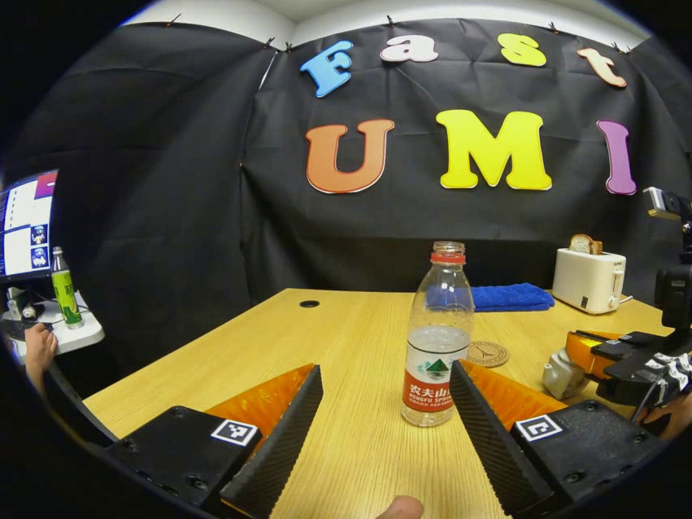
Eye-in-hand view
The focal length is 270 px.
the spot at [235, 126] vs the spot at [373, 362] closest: spot at [373, 362]
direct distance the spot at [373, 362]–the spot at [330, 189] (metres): 0.604
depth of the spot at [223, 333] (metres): 0.468
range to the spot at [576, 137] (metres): 0.484
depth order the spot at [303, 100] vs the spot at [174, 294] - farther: spot at [303, 100]
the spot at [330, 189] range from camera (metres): 0.791
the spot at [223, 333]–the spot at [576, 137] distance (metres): 1.137
